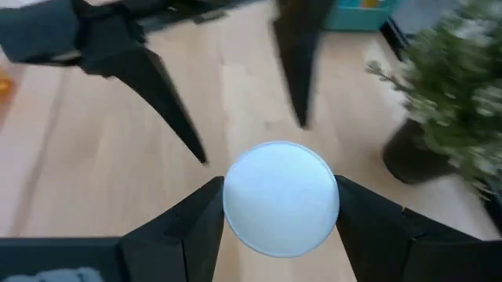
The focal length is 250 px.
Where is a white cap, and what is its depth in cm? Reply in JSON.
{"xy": [281, 200], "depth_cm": 9.7}
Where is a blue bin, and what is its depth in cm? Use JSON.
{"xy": [351, 18], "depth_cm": 40.9}
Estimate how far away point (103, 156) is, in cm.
26.4
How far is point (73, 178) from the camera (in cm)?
24.7
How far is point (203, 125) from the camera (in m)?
0.301
